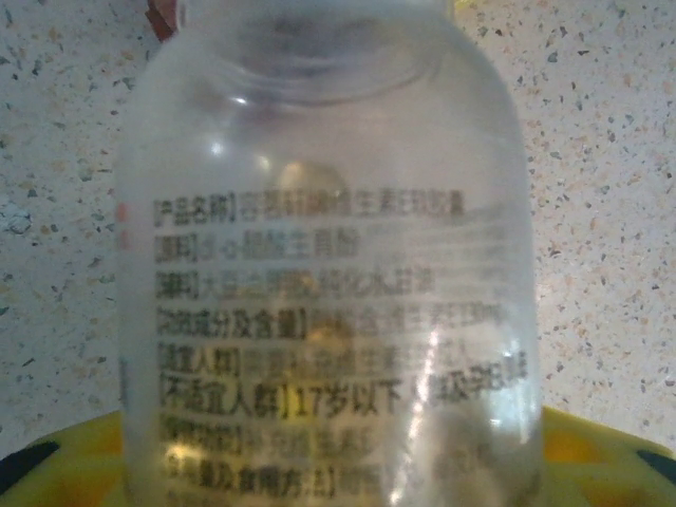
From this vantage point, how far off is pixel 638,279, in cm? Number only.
14.5
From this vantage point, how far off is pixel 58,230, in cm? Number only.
11.0
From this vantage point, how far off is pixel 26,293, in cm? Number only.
10.9
